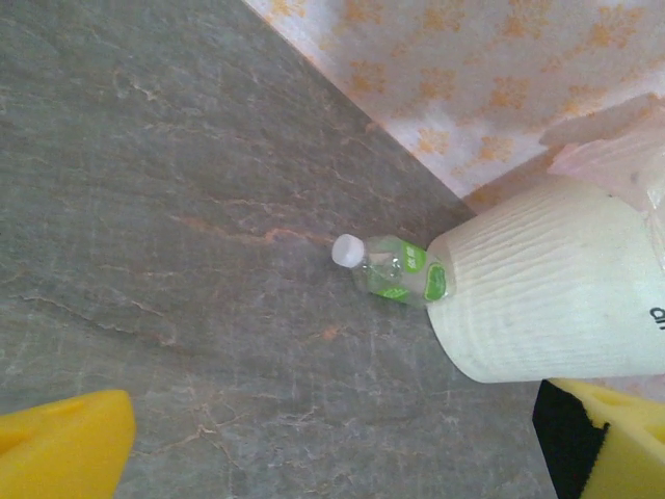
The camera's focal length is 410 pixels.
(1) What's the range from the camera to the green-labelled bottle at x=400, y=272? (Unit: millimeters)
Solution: 426 millimeters.
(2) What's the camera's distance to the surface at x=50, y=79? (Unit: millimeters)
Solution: 307 millimeters.
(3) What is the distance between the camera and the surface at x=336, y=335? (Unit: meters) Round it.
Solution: 0.41 meters.
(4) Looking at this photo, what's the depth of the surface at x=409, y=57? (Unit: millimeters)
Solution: 524 millimeters.
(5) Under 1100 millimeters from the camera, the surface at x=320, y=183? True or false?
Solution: True.
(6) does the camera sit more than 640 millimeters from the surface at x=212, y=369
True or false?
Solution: False.
